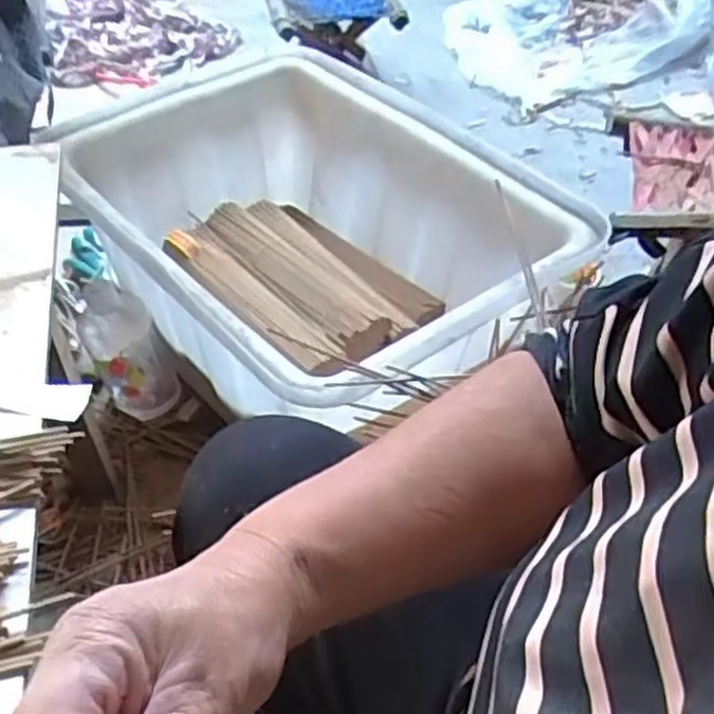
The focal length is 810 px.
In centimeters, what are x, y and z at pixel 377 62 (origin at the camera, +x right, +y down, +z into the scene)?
(3.5, -59.2, 173.8)

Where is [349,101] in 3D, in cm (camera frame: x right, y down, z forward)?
(-1.3, -33.2, 111.2)

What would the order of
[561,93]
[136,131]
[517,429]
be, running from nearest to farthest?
[517,429], [136,131], [561,93]

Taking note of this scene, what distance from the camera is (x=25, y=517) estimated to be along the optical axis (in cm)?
46.5

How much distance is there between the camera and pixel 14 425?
52.4cm

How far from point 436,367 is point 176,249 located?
39.0 centimetres

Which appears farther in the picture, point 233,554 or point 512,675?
point 233,554

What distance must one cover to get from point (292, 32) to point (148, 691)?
4.998ft

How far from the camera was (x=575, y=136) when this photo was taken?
157.8 cm

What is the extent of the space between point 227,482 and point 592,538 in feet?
0.905

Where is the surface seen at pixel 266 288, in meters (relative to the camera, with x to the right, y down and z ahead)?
(-0.112, -0.081, 0.992)

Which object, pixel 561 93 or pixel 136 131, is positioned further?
pixel 561 93

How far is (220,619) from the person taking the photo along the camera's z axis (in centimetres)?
23.2

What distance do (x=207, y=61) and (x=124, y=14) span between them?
0.884ft

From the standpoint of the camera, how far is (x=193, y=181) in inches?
43.77

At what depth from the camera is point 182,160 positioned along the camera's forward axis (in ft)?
3.548

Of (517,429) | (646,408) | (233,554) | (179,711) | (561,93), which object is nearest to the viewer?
(179,711)

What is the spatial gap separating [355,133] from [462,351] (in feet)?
1.242

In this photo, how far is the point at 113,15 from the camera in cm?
189.7

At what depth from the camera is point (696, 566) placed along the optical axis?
0.202 m

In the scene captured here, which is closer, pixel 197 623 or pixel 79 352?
pixel 197 623

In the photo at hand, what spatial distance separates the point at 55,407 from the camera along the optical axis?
0.532m

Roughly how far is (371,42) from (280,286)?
0.857 metres
